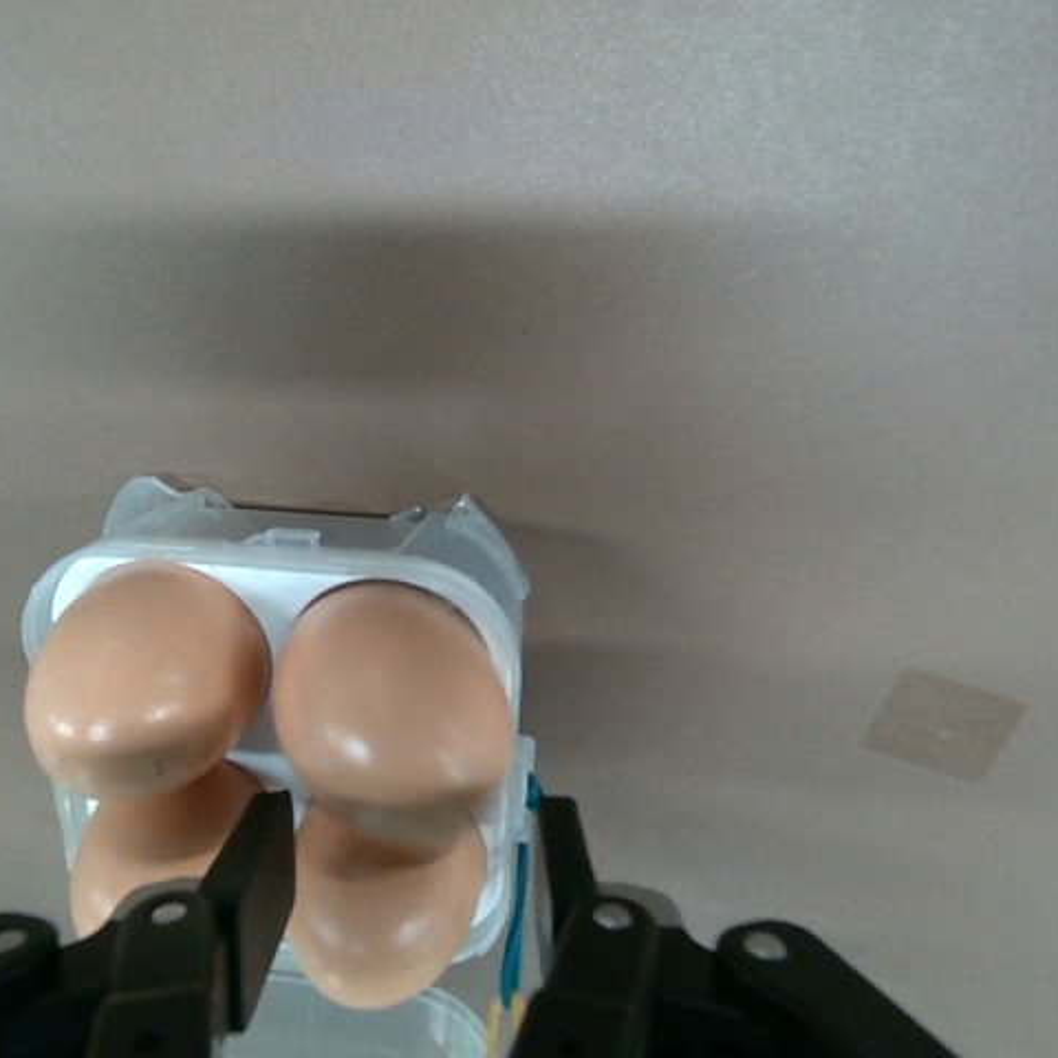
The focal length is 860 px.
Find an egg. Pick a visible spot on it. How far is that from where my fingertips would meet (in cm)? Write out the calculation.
Where the fingertips would meet: pixel (418, 842), depth ≈ 16.4 cm
Egg: pixel (148, 677), depth ≈ 15.3 cm
Ahead = object depth - fingertip depth = 15.3 - 16.4 = -1.1 cm
Right of the fingertips ≈ -4.8 cm
Down from the fingertips ≈ -3.4 cm
Distance = √(ahead² + right² + down²) = √((-1.1)² + (-4.8)² + (-3.4)²) = 6.0 cm
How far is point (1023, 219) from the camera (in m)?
0.16
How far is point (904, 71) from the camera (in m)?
0.15
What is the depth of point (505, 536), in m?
0.19
